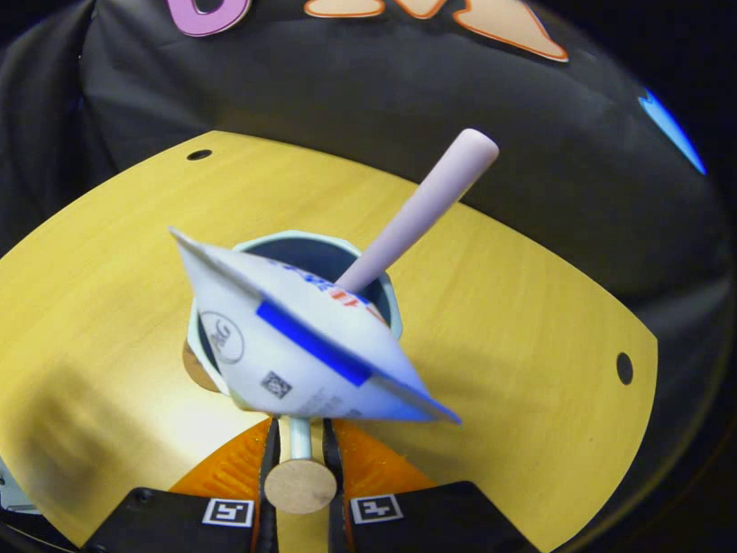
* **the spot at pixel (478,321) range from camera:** 280 mm
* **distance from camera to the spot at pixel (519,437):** 198 mm
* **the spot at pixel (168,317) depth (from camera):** 227 mm
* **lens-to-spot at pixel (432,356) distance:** 247 mm
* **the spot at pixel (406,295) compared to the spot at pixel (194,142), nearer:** the spot at pixel (406,295)
